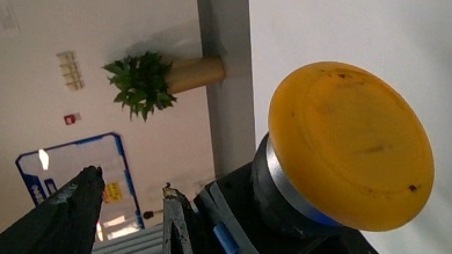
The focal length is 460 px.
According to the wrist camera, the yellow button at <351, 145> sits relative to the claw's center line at 0.014 meters up.
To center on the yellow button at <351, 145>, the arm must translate right.
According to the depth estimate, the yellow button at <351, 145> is 0.088 meters from the camera.
